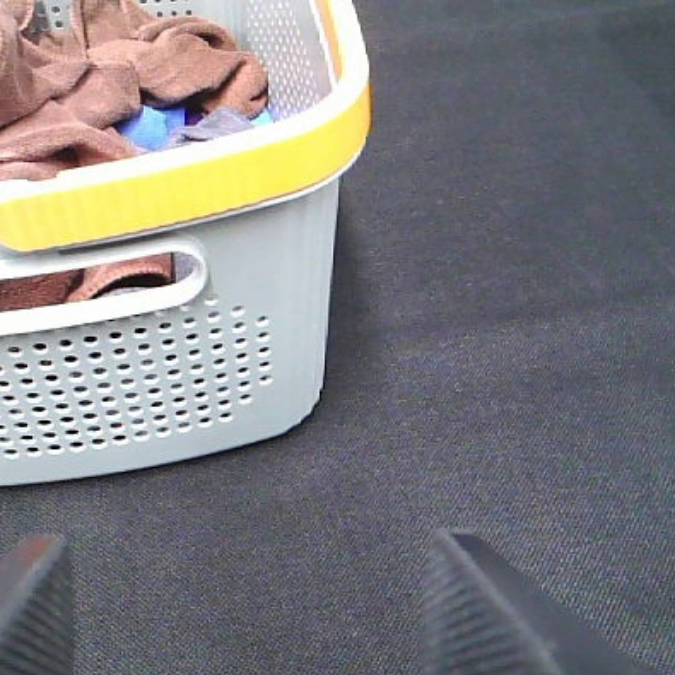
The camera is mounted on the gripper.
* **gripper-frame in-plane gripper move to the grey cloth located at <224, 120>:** left: 0.005 meters and up: 0.033 meters
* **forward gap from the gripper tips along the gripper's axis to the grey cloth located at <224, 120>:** 0.437 meters
